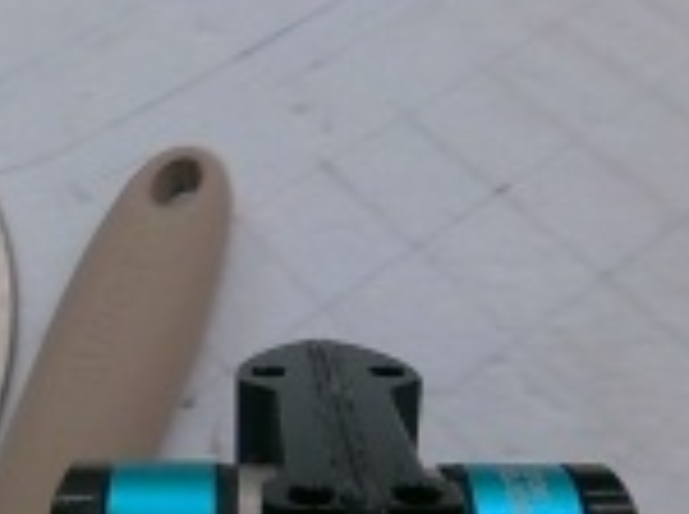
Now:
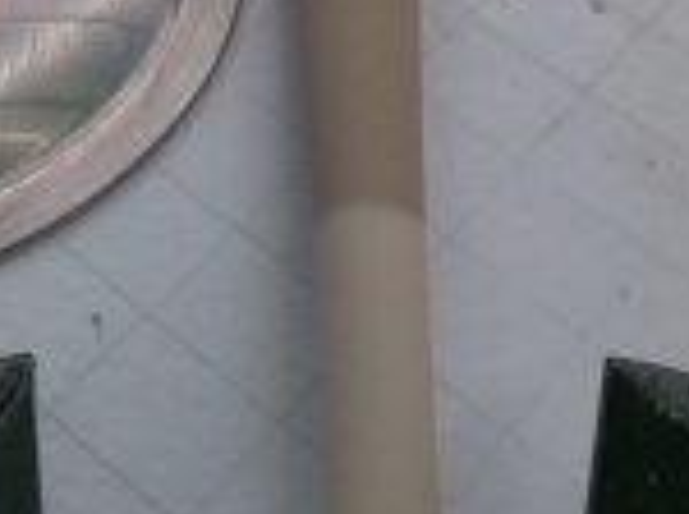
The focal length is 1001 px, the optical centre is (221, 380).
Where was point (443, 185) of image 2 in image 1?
out of view
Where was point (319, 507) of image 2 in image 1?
out of view
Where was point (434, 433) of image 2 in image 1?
out of view
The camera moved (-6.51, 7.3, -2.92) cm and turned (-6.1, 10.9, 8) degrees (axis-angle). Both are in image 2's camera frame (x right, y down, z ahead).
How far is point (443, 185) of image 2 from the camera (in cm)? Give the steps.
Match in image 1: out of view, so can't triangulate
Depth ≈ 15.1 cm
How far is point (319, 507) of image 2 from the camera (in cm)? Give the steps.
Match in image 1: out of view, so can't triangulate
Depth ≈ 12.8 cm
